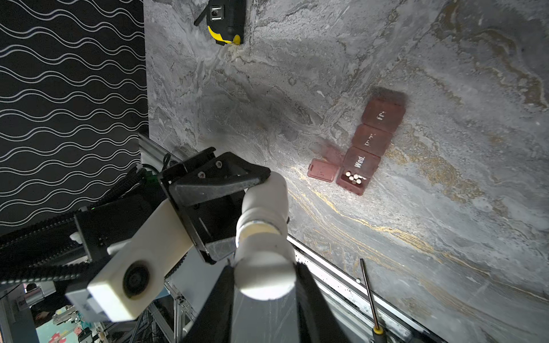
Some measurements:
sensor-to-spot at pixel 145,79 distance: 0.613 metres
the spot at pixel 432,312 depth value: 0.256 metres
the spot at pixel 211,317 camera depth: 0.063 metres
depth reading for the spot at pixel 407,276: 0.264 metres
true distance the spot at pixel 407,276 to the spot at pixel 48,84: 0.798 metres
the spot at pixel 48,84 depth from viewpoint: 0.449 metres
sensor-to-spot at pixel 256,72 distance: 0.337 metres
the spot at pixel 418,295 depth from viewpoint: 0.261 metres
